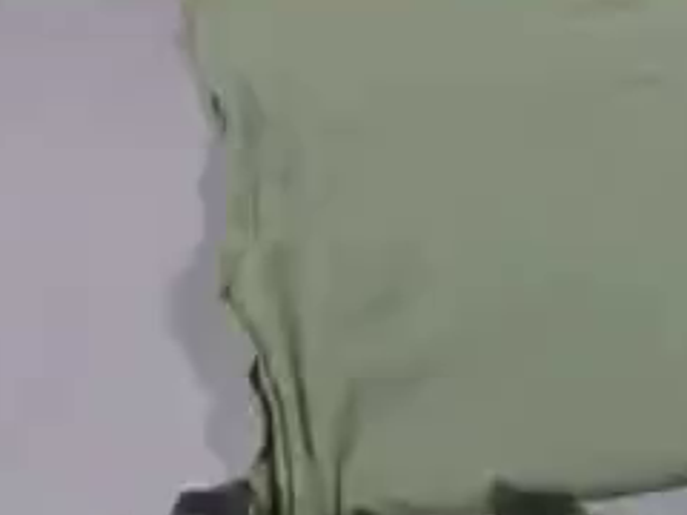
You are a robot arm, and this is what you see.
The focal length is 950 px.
- What is the distance between the camera and the surface at (622, 173)? [centimeters]
- about 40.3cm
- How much more distant from the viewpoint is the surface at (622, 30) than the surface at (299, 499)? [centimeters]
- about 31.8cm
- Estimate the distance between the camera and the surface at (12, 138). [centimeters]
- about 41.8cm
- Compute the norm of the vector from the surface at (21, 442) to the surface at (12, 138). [centimeters]
- about 20.2cm
